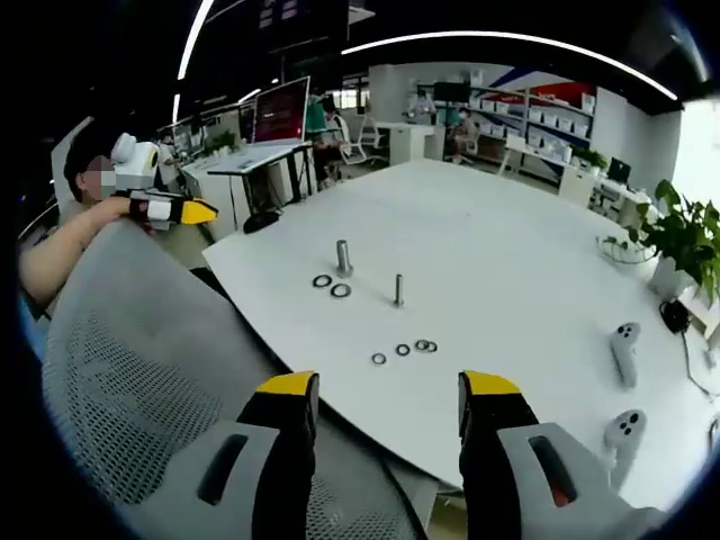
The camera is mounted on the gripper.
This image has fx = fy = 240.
[request] Would pixel (564, 195) be more than 1m from the camera in this shot?
[reply] yes
[request] Give me the depth of pixel (502, 357). No need to be exact.
[reply] 0.3m, roughly.
[request] Say the depth of pixel (540, 133). No need to be exact.
[reply] I'd say 3.6m.
[request] Which is the closer of the two, pixel (539, 102) or pixel (199, 147)?
[reply] That's pixel (199, 147).
